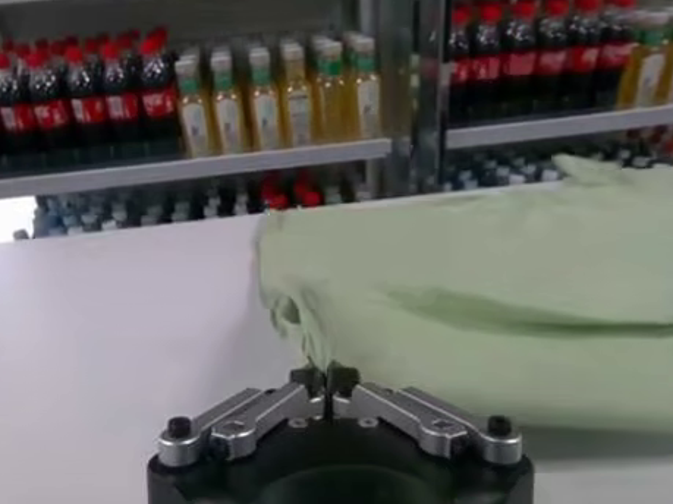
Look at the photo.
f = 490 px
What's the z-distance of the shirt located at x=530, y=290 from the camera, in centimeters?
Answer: Roughly 36.5 cm from the viewpoint.
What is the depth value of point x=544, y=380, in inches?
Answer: Estimated at 10.9 in.
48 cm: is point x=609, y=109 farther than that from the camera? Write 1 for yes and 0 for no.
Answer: 1
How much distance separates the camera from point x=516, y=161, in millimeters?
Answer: I'd say 1263 mm.
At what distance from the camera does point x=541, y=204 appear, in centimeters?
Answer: 49.8 cm, roughly.
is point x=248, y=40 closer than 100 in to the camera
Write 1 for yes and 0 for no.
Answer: 1
